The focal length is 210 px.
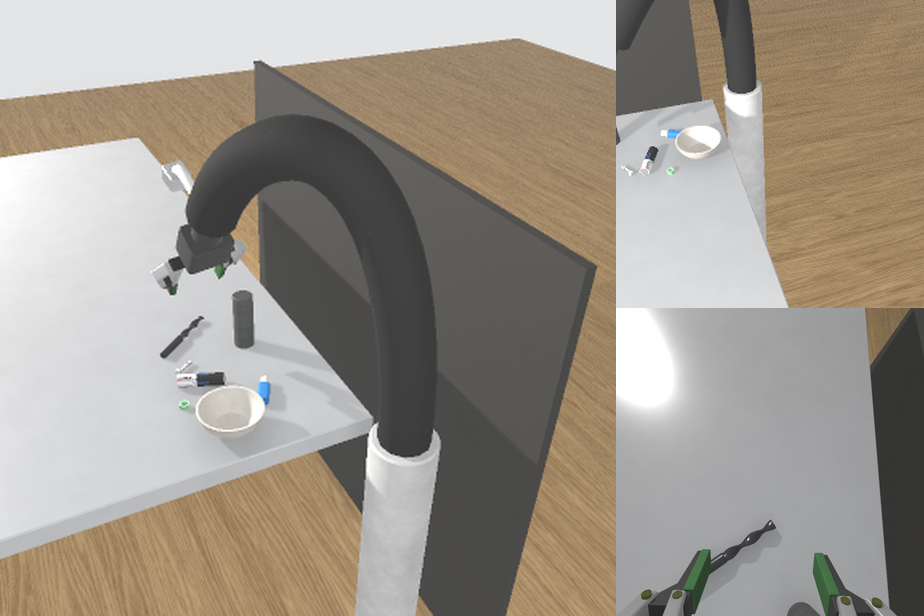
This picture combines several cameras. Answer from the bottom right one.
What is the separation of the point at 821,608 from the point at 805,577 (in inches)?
1.25

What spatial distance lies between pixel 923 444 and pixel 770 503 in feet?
2.023

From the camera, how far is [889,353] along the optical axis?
90.9cm

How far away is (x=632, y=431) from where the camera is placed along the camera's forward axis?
263 mm

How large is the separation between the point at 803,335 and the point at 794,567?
0.352 meters

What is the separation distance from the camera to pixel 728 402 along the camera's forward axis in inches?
11.55

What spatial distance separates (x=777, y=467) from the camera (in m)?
0.266

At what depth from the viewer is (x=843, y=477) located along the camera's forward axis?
0.271 meters

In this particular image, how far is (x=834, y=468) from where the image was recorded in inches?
10.78

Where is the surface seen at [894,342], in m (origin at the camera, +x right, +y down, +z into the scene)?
(0.509, -0.486, 0.878)

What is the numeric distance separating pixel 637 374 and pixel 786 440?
23.3cm

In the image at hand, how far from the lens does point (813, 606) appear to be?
21.6cm

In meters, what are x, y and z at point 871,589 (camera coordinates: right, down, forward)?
(0.108, 0.135, 0.228)

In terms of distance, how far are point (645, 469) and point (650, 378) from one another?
14.0cm

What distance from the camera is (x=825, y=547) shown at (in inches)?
9.36

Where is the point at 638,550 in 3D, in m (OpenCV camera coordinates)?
(-0.138, 0.093, 0.216)

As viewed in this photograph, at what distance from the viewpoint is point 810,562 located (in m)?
0.230
